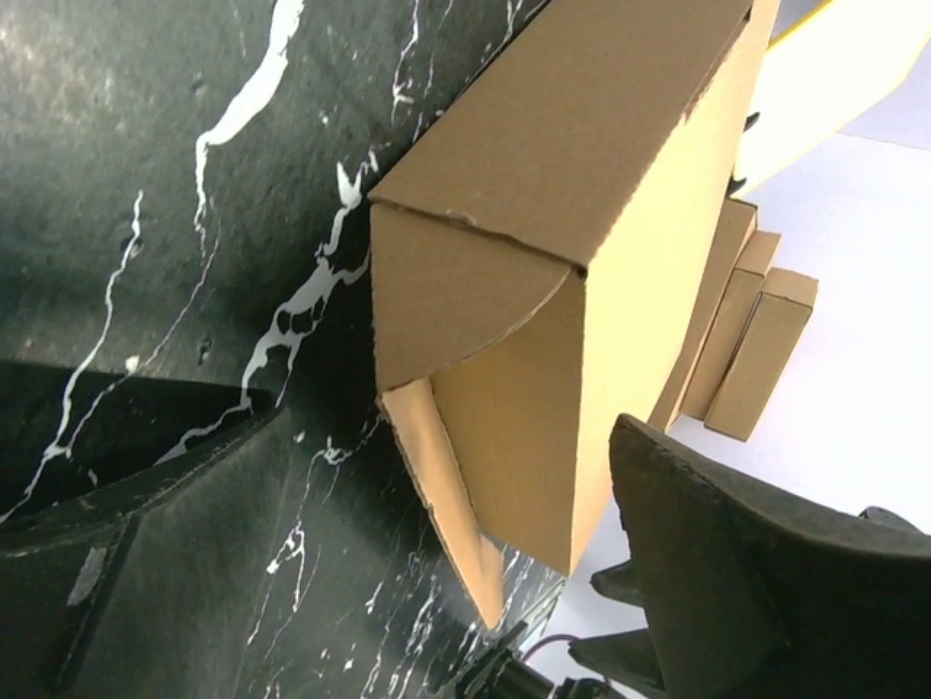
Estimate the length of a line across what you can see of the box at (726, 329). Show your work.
Actual size ≈ 23.0 cm
Edges: (690, 416), (767, 233)
Apparent size = √((767 − 690)² + (416 − 233)²) = 199 px
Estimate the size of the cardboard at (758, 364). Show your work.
Actual size ≈ 19.8 cm
Edges: (728, 435), (798, 274)
Apparent size = √((798 − 728)² + (435 − 274)²) = 176 px
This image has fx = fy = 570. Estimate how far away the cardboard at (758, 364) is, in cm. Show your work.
Depth = focal length × actual size ÷ apparent size = 570 × 19.8 ÷ 176 = 64.1 cm
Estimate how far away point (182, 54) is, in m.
0.094
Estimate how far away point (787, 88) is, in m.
0.482
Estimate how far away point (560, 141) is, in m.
0.146
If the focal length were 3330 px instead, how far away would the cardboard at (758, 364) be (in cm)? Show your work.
Depth = focal length × actual size ÷ apparent size = 3330 × 19.8 ÷ 176 = 374.6 cm
